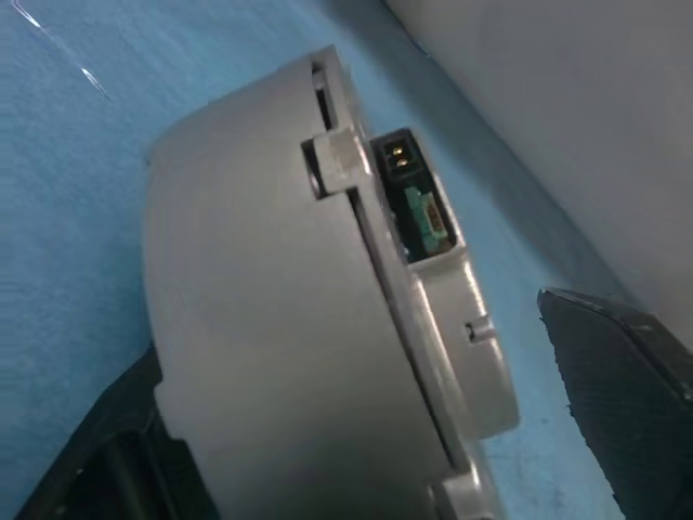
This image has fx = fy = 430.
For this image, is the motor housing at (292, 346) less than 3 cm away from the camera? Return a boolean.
false
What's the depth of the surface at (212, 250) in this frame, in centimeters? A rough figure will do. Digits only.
6
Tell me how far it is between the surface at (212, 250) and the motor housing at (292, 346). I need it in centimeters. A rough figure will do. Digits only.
2
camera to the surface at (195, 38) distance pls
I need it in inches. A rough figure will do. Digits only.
8
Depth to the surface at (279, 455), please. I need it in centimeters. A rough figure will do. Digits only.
6
